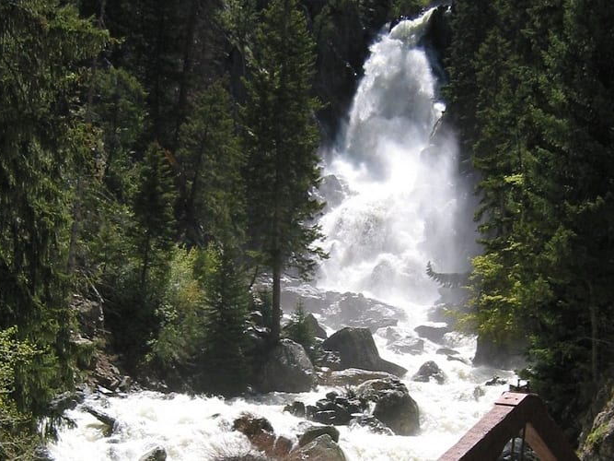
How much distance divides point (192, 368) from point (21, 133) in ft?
56.3

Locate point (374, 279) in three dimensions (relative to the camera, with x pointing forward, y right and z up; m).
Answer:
(45.68, 4.29, -3.14)

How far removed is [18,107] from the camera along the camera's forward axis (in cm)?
1028

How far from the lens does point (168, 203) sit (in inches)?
1123

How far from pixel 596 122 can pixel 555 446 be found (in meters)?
11.6

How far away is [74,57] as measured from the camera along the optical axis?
1143 centimetres

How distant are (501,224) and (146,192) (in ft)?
45.3

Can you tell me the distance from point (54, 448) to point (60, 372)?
4.76 meters

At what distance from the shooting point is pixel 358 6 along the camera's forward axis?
69706 millimetres

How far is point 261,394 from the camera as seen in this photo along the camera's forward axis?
25354 millimetres

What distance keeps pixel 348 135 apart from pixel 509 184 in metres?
39.8

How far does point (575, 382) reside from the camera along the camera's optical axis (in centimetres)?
1301

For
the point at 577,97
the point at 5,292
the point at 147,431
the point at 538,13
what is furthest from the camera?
the point at 538,13

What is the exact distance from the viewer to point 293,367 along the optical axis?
2606 cm

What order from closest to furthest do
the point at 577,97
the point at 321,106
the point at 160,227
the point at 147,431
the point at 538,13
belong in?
1. the point at 577,97
2. the point at 147,431
3. the point at 538,13
4. the point at 160,227
5. the point at 321,106

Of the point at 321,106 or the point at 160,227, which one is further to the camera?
the point at 321,106

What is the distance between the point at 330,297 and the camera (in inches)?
1642

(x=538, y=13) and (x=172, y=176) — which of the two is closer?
(x=538, y=13)

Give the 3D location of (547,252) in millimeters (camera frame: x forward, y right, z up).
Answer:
(12887, 4370, -394)

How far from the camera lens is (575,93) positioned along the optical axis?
44.1ft

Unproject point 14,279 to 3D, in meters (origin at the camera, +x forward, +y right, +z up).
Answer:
(10.13, -4.02, -0.68)

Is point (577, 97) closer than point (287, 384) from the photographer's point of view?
Yes

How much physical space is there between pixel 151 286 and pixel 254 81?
11102 mm
